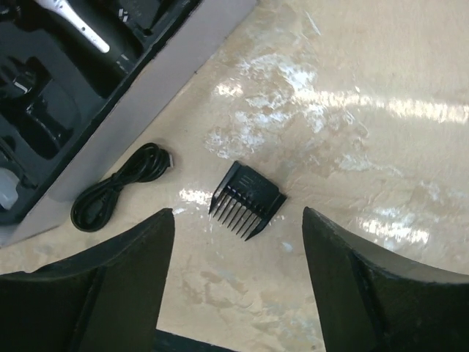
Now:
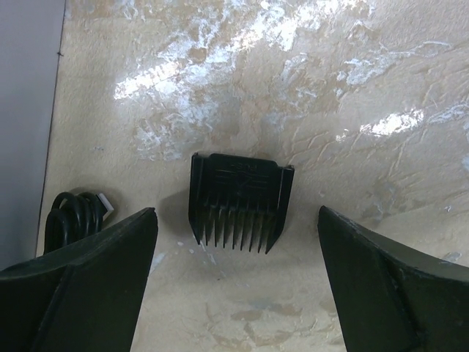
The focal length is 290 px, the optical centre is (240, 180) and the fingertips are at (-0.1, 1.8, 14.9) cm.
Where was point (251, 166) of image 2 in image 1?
[263, 183]
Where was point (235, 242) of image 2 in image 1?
[230, 224]
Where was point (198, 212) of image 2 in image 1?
[220, 195]
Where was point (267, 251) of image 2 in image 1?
[246, 240]
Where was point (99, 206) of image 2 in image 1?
[167, 161]
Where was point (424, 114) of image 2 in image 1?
[373, 205]
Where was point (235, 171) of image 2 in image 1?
[254, 181]
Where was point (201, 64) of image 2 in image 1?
[266, 115]
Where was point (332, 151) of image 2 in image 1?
[313, 199]
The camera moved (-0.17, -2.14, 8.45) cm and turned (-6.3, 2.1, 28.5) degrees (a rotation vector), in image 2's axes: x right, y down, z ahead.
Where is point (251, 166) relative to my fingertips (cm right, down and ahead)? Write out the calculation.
In image 1: (263, 183)
Lens distortion: small
With the camera's turn undone = (263, 183) rotated by (6.3, -2.1, -28.5) degrees = (244, 144)
Parallax in y = 144 - 166 = -22 px
Pixels from centre = 144 - 180 = -36 px
Depth = (focal length * move down - pixels from centre * move ahead) / parallax = (290 * (-2.14) - (-36) * 8.45) / (-22) = (-620.6 - (-304.2)) / (-22) = -316.4 / (-22) = 14.4 cm
Right of the camera = (x - centre x) * depth / focal length = (251 - 240) * 14.4 / 290 = 0.5 cm
Down from the camera = (y - centre y) * depth / focal length = (166 - 180) * 14.4 / 290 = -0.7 cm
From the fingertips = (right, down, depth) - fingertips = (0.5, -0.7, 14.4) - (-0.1, 1.8, 14.9) = (0.6, -2.5, -0.5) cm
Is that point where the fingertips would close? no
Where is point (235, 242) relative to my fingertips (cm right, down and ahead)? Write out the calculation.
In image 1: (230, 224)
Lens distortion: small
With the camera's turn undone = (230, 224) rotated by (6.3, -2.1, -28.5) degrees = (234, 195)
Parallax in y = 195 - 242 = -47 px
Pixels from centre = 195 - 180 = 15 px
Depth = (focal length * move down - pixels from centre * move ahead) / parallax = (290 * (-2.14) - 15 * 8.45) / (-47) = (-620.6 - 126.75) / (-47) = -747.35 / (-47) = 15.9 cm
Right of the camera = (x - centre x) * depth / focal length = (235 - 240) * 15.9 / 290 = -0.3 cm
Down from the camera = (y - centre y) * depth / focal length = (242 - 180) * 15.9 / 290 = 3.4 cm
From the fingertips = (right, down, depth) - fingertips = (-0.3, 3.4, 15.9) - (-0.1, 1.8, 14.9) = (-0.2, 1.6, 1.0) cm
Is that point where the fingertips would close? maybe
